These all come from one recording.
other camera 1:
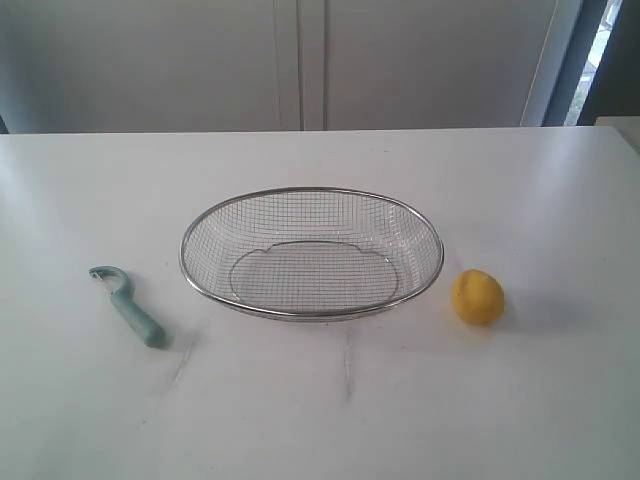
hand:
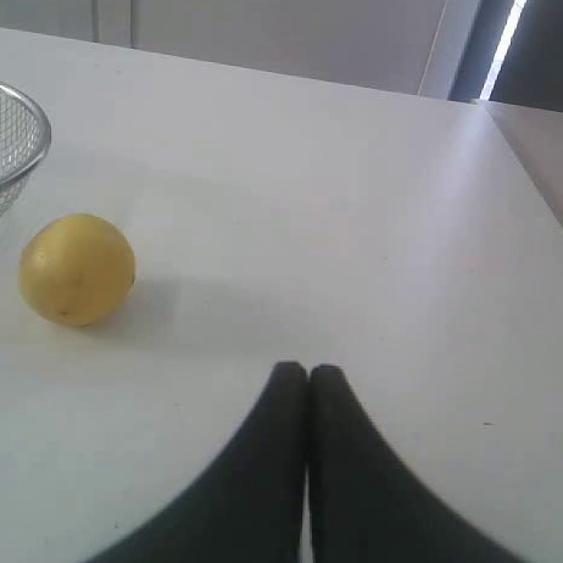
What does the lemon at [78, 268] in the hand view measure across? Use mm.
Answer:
61
